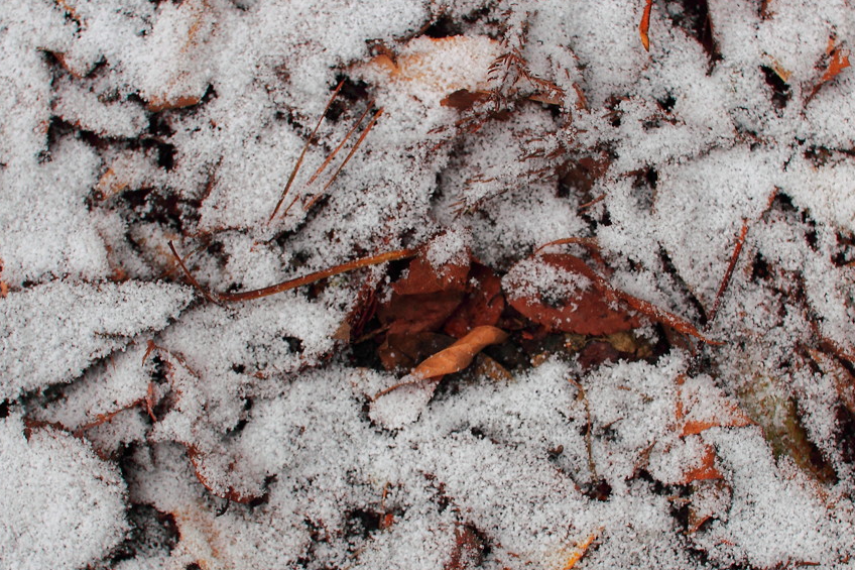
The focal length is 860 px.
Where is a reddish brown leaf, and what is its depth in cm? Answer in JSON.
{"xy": [585, 300], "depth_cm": 29.6}
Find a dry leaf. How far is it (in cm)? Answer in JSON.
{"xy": [458, 352], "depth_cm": 29.5}
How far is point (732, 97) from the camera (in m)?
0.304
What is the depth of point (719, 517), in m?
0.290
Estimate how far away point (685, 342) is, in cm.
29.7
